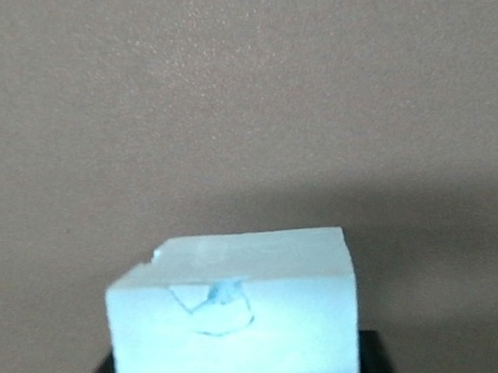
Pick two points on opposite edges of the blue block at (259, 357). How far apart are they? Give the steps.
Real size ≈ 5.6 cm
Endpoints: (116, 368), (358, 351)
Size in the image = √((358 − 116)² + (368 − 351)²) = 243 px
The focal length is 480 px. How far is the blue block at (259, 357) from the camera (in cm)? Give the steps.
Distance from the camera = focal length × real size / size in the image = 480 × 5.6 / 243 = 11.1 cm
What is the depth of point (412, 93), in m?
0.157
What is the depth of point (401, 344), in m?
0.169
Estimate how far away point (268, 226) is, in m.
0.166
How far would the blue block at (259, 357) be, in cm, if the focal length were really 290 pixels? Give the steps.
Distance from the camera = focal length × real size / size in the image = 290 × 5.6 / 243 = 6.7 cm
